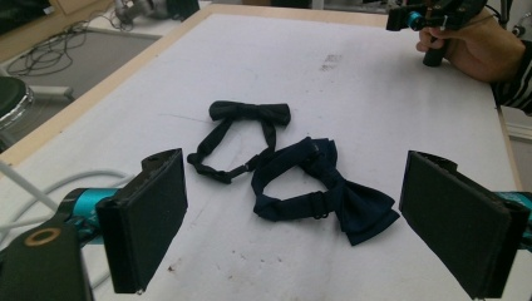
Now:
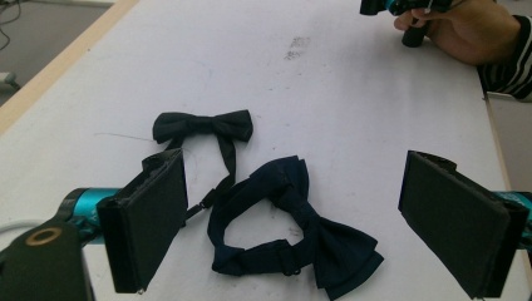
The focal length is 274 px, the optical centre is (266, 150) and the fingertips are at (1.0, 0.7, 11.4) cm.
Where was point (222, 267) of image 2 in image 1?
[262, 210]
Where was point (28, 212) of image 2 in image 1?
[106, 164]
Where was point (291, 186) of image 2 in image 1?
[322, 154]
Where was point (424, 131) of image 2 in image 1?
[440, 129]
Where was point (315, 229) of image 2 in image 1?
[341, 186]
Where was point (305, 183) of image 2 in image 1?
[334, 156]
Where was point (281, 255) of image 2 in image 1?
[312, 199]
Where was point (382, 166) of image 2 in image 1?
[400, 151]
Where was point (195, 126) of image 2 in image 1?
[243, 110]
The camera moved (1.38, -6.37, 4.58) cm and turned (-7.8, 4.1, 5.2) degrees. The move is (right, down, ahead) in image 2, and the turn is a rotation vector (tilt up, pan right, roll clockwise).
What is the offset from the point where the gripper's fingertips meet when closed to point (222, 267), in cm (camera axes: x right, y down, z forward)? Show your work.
Same point in image 1: (262, 210)
Lens distortion: small
Without the rotation = (262, 210) rotated by (7.8, -4.1, -5.2) degrees = (246, 173)
Shift in y = 173 - 267 = -94 px
Pixels from centre = 173 - 150 = 23 px
Depth = (focal length * move down - pixels from centre * move ahead) / shift = (274 * (-6.37) - 23 * 4.58) / (-94) = (-1745.38 - 105.34) / (-94) = -1850.72 / (-94) = 19.7 cm
Right of the camera = (x - centre x) * depth / focal length = (222 - 266) * 19.7 / 274 = -3.2 cm
Down from the camera = (y - centre y) * depth / focal length = (267 - 150) * 19.7 / 274 = 8.4 cm
Offset = (right, down, depth) - fingertips = (-3.2, 8.4, 19.7) - (1.0, 0.7, 11.4) = (-4.2, 7.7, 8.3) cm
Would closing now pinch that exact spot? no
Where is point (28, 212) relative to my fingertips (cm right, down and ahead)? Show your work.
Same point in image 1: (106, 164)
Lens distortion: small
Without the rotation = (106, 164) rotated by (7.8, -4.1, -5.2) degrees = (79, 142)
Shift in y = 142 - 212 = -70 px
Pixels from centre = 142 - 150 = -8 px
Depth = (focal length * move down - pixels from centre * move ahead) / shift = (274 * (-6.37) - (-8) * 4.58) / (-70) = (-1745.38 - (-36.64)) / (-70) = -1708.74 / (-70) = 24.4 cm
Right of the camera: about -21.5 cm
Down from the camera: about 5.6 cm
Offset = (right, down, depth) - fingertips = (-21.5, 5.6, 24.4) - (1.0, 0.7, 11.4) = (-22.5, 4.9, 13.0) cm
Would closing now pinch that exact spot? no
